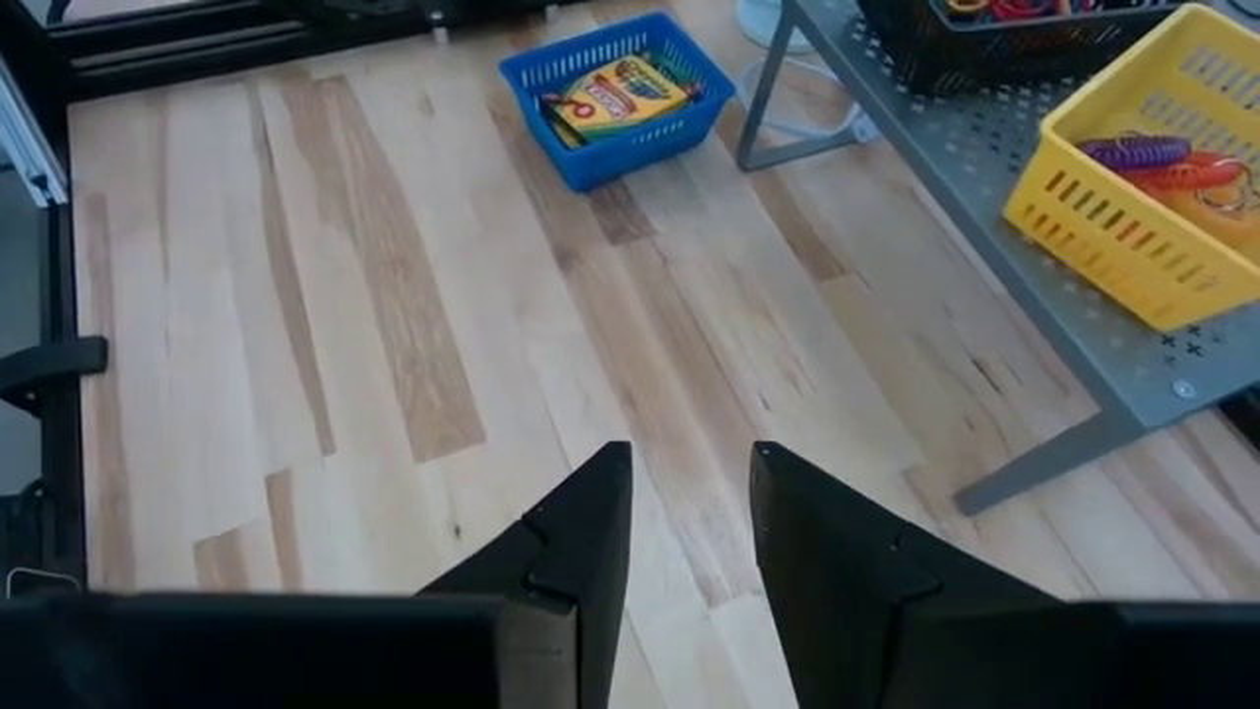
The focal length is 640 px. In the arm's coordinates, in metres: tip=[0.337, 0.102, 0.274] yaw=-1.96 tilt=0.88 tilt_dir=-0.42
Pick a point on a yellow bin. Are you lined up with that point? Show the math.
Yellow bin: pixel (1178, 87)
Going straight down, the gripper lands at: (628, 643)
Offset right in the picture ≈ 0.285 m
Offset up in the picture ≈ 0.257 m
Picture right, in the arm's axes = (cos(yaw), sin(yaw)) = (cos(-1.96), sin(-1.96)) = (-0.379, -0.925)
Picture up, in the arm's axes = (-sin(yaw), cos(yaw)) = (0.925, -0.379)
Move = offset right × picture right + offset up × picture up = 0.285 × (-0.379, -0.925) + 0.257 × (0.925, -0.379) = (0.130, -0.361) m
Goal = tip + move = (0.337, 0.102) + (0.130, -0.361) = (0.467, -0.259) m
Distance to move = √(0.130² + (-0.361)²) = 0.384 m
Lined up (within 0.02 m)? 0.384 ≥ 0.02, so no
